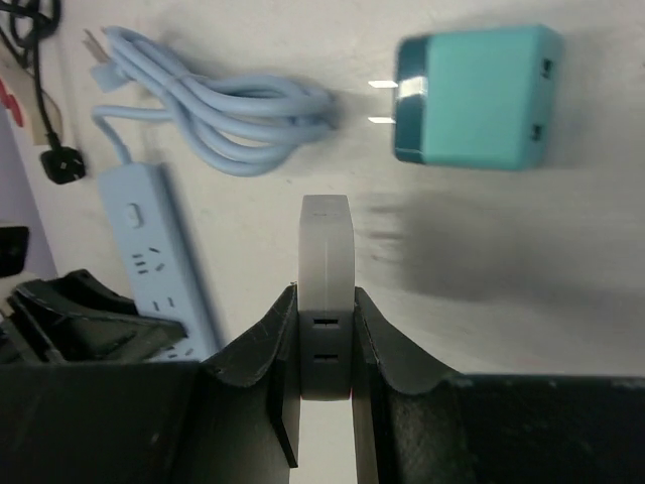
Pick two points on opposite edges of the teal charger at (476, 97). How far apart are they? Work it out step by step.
Real size: about 4.2 cm
Edge pixels: (473, 167), (480, 29)
Size in pixels = sqrt((480 - 473)^2 + (167 - 29)^2) = 138 px
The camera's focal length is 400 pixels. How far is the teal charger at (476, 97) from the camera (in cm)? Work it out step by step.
Distance = focal length * real size / size in pixels = 400 * 4.2 / 138 = 12.2 cm
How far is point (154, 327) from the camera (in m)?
0.306
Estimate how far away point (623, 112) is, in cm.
12.6
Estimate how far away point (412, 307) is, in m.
0.202
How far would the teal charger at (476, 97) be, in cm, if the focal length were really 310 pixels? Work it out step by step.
Distance = focal length * real size / size in pixels = 310 * 4.2 / 138 = 9.4 cm
